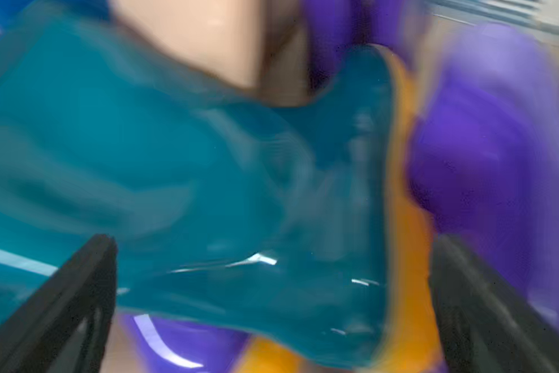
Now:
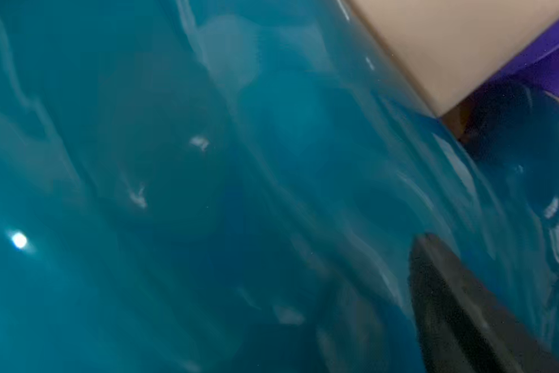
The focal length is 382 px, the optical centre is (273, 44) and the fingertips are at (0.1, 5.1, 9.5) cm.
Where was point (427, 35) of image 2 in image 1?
[207, 46]
